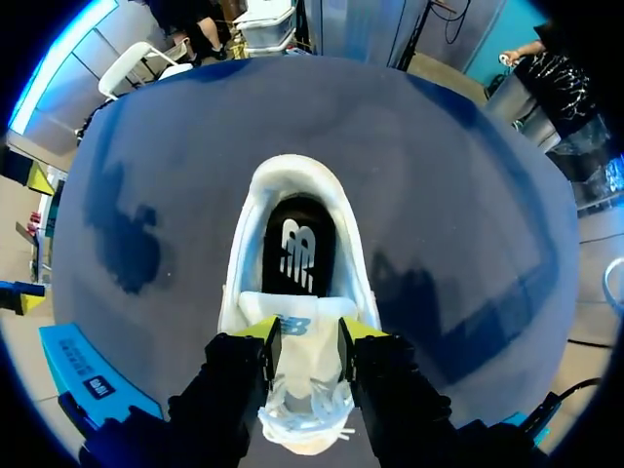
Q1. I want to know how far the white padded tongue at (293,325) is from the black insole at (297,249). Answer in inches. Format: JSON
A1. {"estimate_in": 2.8}

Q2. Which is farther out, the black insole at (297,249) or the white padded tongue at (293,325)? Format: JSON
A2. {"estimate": "black insole"}

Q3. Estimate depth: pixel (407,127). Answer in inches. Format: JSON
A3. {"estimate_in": 9.0}

